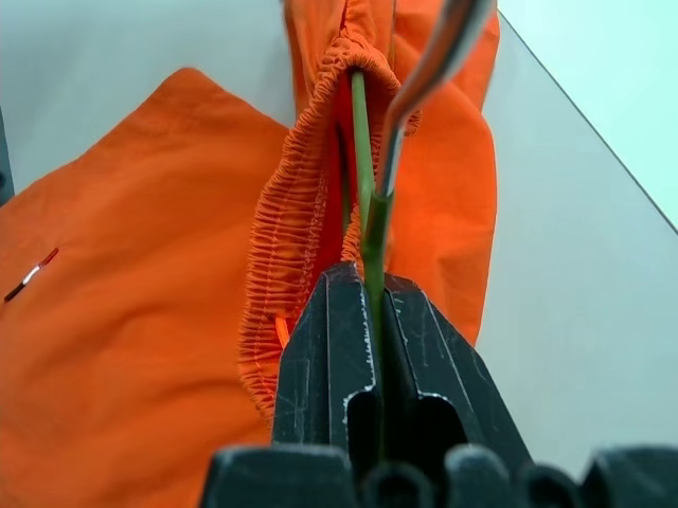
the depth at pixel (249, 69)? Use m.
approximately 0.290 meters
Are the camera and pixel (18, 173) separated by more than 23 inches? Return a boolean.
false
